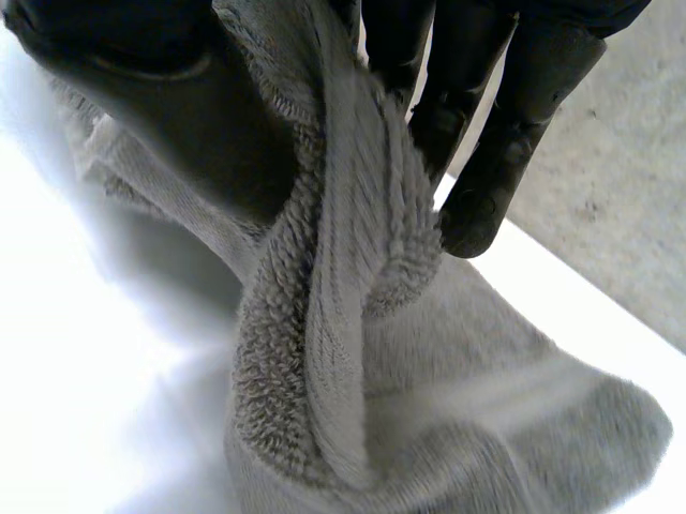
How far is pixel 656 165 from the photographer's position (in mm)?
488

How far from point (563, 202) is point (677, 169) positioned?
0.403 feet

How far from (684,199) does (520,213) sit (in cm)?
18.0

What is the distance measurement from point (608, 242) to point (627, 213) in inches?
1.61

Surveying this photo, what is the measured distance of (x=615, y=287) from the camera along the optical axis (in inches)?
20.72

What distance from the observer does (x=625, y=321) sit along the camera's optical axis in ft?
1.626

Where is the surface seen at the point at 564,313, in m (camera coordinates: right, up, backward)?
(0.242, -0.064, -0.451)

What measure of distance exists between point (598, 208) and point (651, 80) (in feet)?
0.503

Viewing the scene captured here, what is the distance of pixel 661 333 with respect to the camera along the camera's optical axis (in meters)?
0.501

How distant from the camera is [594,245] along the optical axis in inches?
21.17

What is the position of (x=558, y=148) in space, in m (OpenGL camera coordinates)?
(0.289, 0.139, -0.552)

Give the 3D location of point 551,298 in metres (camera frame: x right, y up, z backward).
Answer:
(0.235, -0.050, -0.466)

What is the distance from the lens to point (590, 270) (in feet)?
1.780

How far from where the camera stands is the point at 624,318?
0.502m

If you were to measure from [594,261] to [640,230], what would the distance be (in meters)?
0.063

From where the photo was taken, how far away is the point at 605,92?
51.3 centimetres

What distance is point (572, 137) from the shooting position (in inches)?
21.27

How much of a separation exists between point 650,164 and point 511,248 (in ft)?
0.603
